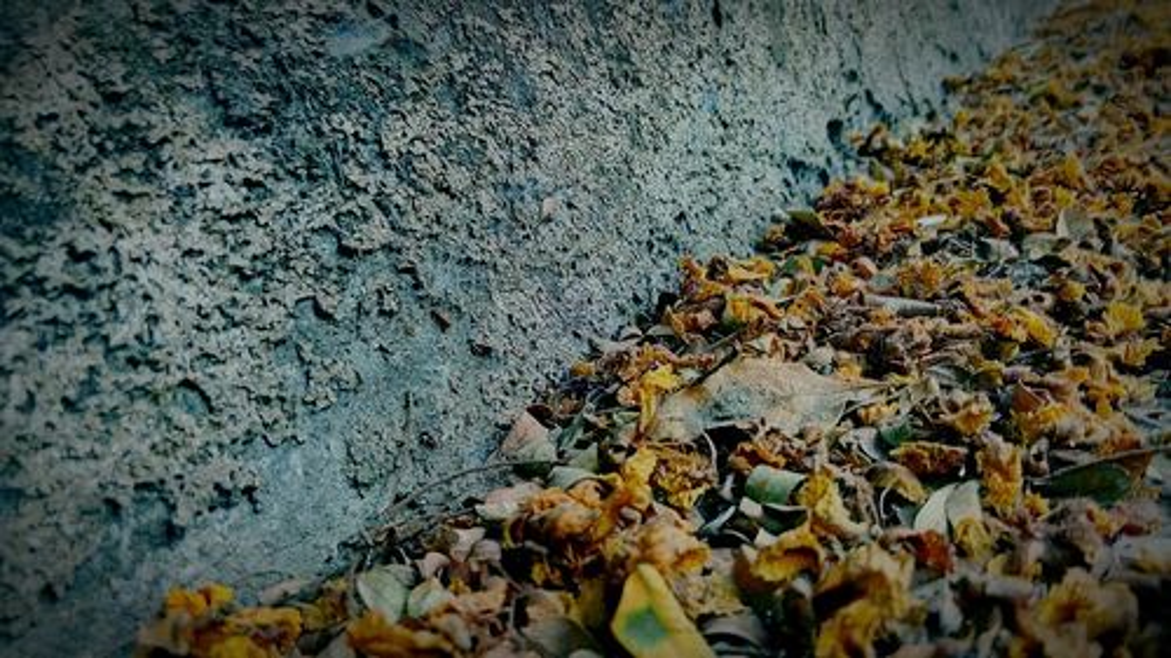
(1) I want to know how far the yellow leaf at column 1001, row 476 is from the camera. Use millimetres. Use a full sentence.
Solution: Seen from the camera, the yellow leaf at column 1001, row 476 lies at a depth of 470 mm.
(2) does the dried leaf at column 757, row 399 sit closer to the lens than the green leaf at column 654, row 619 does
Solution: No.
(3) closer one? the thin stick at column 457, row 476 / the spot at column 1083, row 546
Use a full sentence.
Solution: The thin stick at column 457, row 476 and the spot at column 1083, row 546 differ in depth, and the closer of them is the spot at column 1083, row 546.
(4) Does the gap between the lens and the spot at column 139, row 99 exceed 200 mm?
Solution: Yes.
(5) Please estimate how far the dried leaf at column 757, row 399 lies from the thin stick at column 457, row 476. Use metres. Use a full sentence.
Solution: The distance of the dried leaf at column 757, row 399 from the thin stick at column 457, row 476 is about 0.173 m.
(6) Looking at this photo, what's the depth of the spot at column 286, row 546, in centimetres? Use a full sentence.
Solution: The z-distance from the camera to the spot at column 286, row 546 is 46.3 cm.
